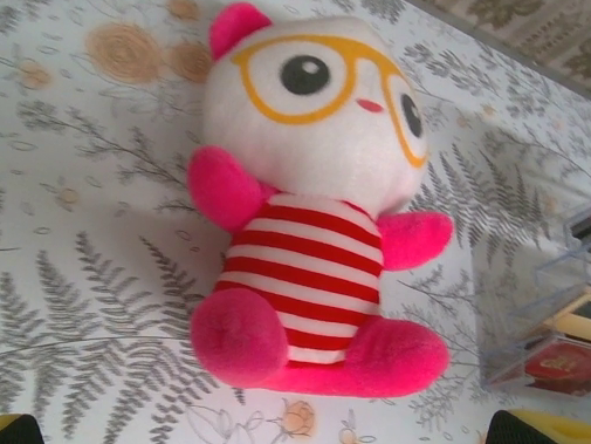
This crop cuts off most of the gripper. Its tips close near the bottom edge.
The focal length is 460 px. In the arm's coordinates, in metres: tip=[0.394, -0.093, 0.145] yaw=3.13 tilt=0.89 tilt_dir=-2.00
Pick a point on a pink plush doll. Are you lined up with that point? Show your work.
Pink plush doll: at (309, 166)
Where the gripper would land, going straight down: (135, 430)
Error right in the image ≈ 0.051 m
Error up in the image ≈ 0.107 m
Image right, in the arm's axes = (cos(yaw), sin(yaw)) = (cos(3.13), sin(3.13)) = (-1.000, 0.012)
Image up, in the arm's axes = (-sin(yaw), cos(yaw)) = (-0.012, -1.000)
Move = error right × image right + error up × image up = 0.051 × (-1.000, 0.012) + 0.107 × (-0.012, -1.000) = (-0.052, -0.106) m
New position = tip + move = (0.394, -0.093) + (-0.052, -0.106) = (0.342, -0.199) m
Length of the move = √((-0.052)² + (-0.106)²) = 0.118 m
Lined up (within 0.02 m)? 0.118 ≥ 0.02, so no
